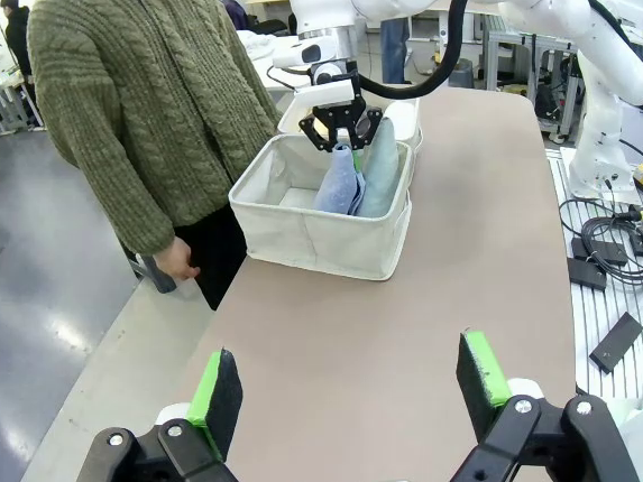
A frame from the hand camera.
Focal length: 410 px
- Which one is deeper in the image, pixel column 134, row 261 or pixel column 486, row 72?
= pixel column 486, row 72
- Which is at a greater distance from the camera, pixel column 55, row 323 or pixel column 632, row 251?
= pixel column 55, row 323
- Estimate how far from the lens pixel column 611, row 127 is. Measure in m. Leave out the unit.
= 0.84
- Is it the case that pixel column 557, row 70 lies farther from the camera than pixel column 119, row 380? True or false?
= True
- Give the 3D distance separating pixel column 557, row 70 and pixel column 611, row 127. Measure in m. Leave out the unit.
= 2.07
